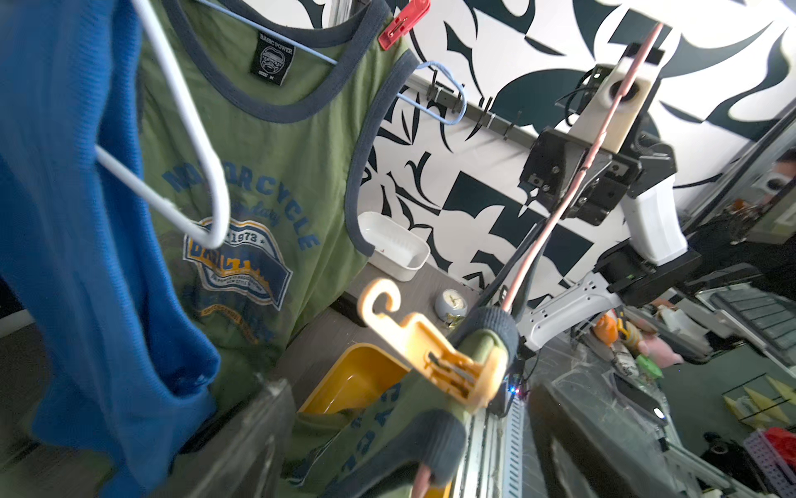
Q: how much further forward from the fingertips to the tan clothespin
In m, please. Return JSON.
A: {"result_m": 0.014}
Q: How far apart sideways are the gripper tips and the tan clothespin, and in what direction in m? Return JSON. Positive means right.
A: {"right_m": 0.026}
